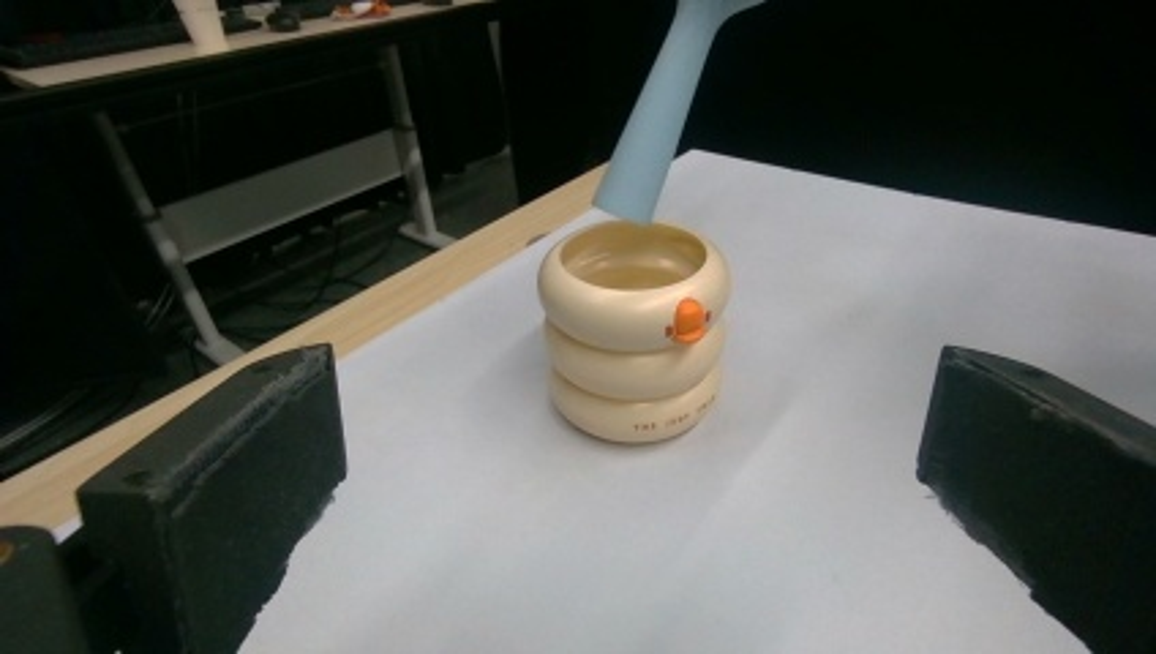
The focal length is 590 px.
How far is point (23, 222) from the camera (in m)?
1.091
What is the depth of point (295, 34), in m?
1.134
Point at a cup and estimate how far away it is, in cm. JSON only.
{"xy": [652, 361], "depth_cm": 29.8}
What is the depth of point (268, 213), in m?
1.652
